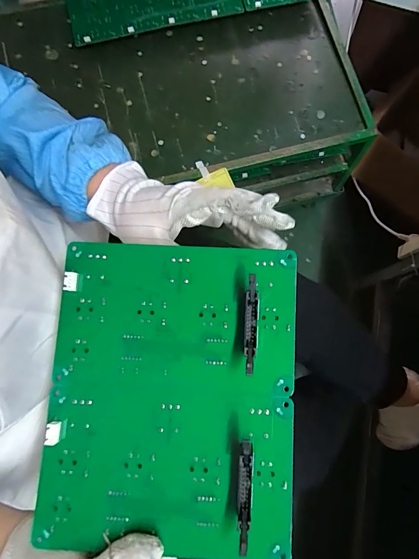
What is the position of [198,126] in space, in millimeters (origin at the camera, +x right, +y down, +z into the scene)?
(-18, -350, 711)

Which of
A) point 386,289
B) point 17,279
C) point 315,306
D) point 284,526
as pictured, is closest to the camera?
point 284,526

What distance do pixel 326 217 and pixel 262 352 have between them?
0.88 m

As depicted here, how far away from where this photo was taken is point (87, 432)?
0.746ft

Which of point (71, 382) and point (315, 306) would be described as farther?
point (315, 306)

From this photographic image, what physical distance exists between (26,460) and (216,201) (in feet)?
1.13

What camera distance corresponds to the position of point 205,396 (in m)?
0.22

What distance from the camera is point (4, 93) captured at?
309 millimetres

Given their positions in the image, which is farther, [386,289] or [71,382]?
[386,289]

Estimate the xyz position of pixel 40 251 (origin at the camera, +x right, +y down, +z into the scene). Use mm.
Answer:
(-134, -24, 271)

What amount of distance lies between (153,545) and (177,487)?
3.2 centimetres

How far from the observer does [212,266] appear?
22.8 cm

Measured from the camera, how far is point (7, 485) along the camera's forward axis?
1.185ft

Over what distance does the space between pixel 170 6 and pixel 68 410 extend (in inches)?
36.11

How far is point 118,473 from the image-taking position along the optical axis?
222 millimetres

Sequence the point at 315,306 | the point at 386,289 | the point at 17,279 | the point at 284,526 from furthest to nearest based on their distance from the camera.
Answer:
the point at 386,289 > the point at 315,306 > the point at 17,279 > the point at 284,526

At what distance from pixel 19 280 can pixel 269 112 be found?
0.66m

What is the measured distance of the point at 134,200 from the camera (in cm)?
26.8

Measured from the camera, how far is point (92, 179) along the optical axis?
30.1 cm

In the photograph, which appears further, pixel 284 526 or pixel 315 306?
pixel 315 306

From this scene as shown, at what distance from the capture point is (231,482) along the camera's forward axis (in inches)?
8.30

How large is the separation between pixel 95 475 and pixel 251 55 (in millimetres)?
854

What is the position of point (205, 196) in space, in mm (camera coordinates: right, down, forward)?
(0, -63, 234)
